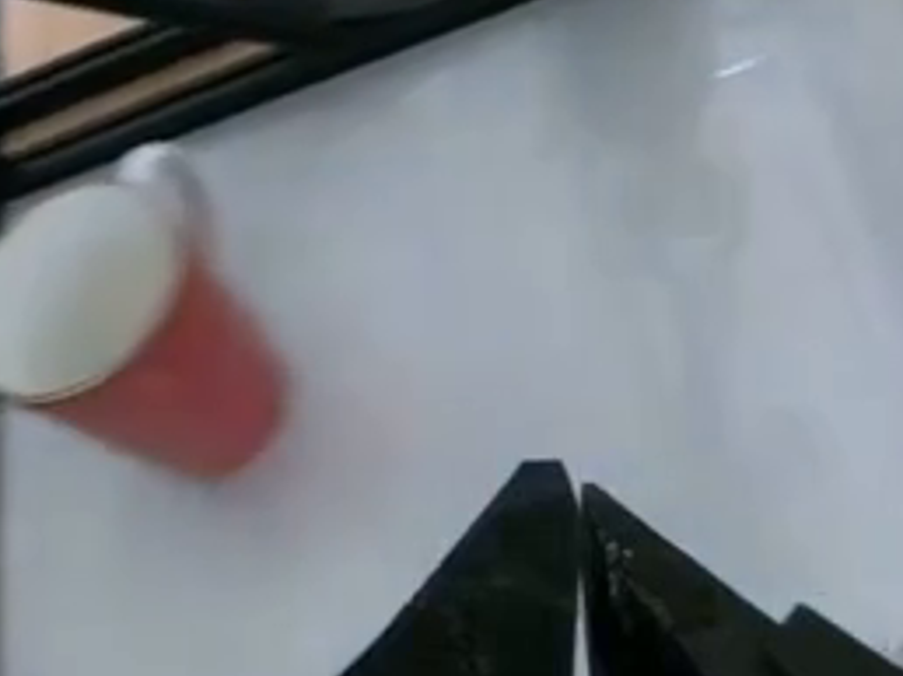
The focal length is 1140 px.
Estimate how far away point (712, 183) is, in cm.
49.8
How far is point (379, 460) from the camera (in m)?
0.490
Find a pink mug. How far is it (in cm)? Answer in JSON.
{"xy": [117, 341], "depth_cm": 40.6}
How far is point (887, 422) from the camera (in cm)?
43.0
